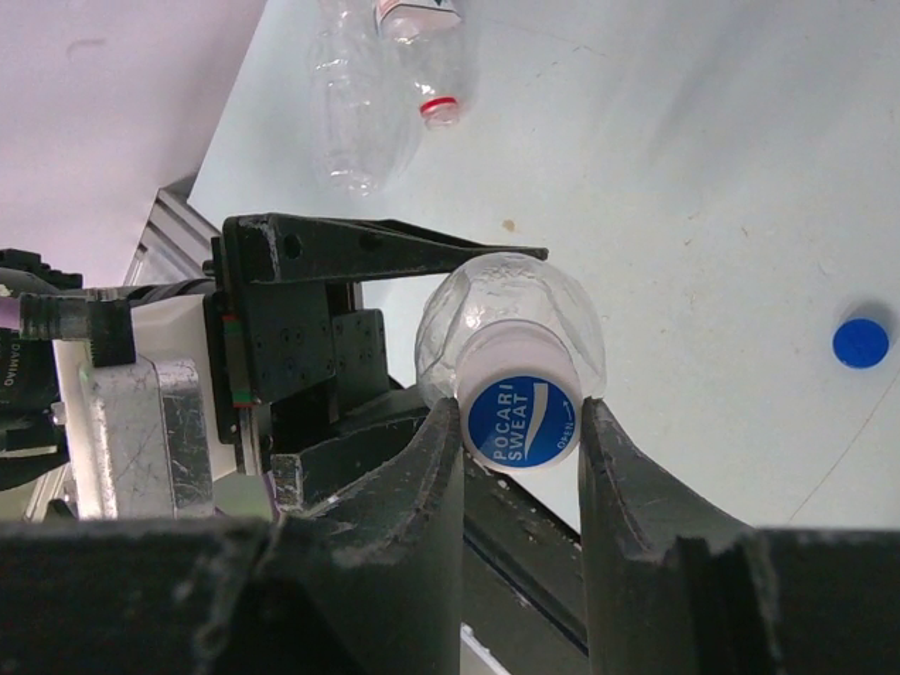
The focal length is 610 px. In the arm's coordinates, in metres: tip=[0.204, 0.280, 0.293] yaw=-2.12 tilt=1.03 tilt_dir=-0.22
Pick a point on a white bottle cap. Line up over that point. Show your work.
White bottle cap: pixel (520, 396)
Where the gripper would land: (741, 389)
Offset right in the image ≈ 0.008 m, ignoring height (the point only appears left of the landing spot because of the viewpoint)
Offset up in the image ≈ 0.005 m
Image right, in the arm's axes = (cos(yaw), sin(yaw)) = (cos(-2.12), sin(-2.12)) = (-0.522, -0.853)
Image up, in the arm's axes = (-sin(yaw), cos(yaw)) = (0.853, -0.522)
Move = offset right × image right + offset up × image up = 0.008 × (-0.522, -0.853) + 0.005 × (0.853, -0.522) = (0.000, -0.009) m
New position = tip + move = (0.204, 0.280) + (0.000, -0.009) = (0.204, 0.271) m
Distance to move = √(0.000² + (-0.009)²) = 0.009 m
Lined up before the move (within 0.02 m)? 0.009 < 0.02, so yes
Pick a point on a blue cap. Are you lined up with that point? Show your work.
Blue cap: pixel (861, 338)
Where the gripper would land: (741, 389)
Offset right in the image ≈ 0.071 m
Offset up in the image ≈ 0.030 m
Image right, in the arm's axes = (cos(yaw), sin(yaw)) = (cos(-2.12), sin(-2.12)) = (-0.522, -0.853)
Image up, in the arm's axes = (-sin(yaw), cos(yaw)) = (0.853, -0.522)
Move = offset right × image right + offset up × image up = 0.071 × (-0.522, -0.853) + 0.030 × (0.853, -0.522) = (-0.011, -0.076) m
New position = tip + move = (0.204, 0.280) + (-0.011, -0.076) = (0.193, 0.204) m
Distance to move = √((-0.011)² + (-0.076)²) = 0.077 m
Lined up (within 0.02 m)? 0.077 ≥ 0.02, so no
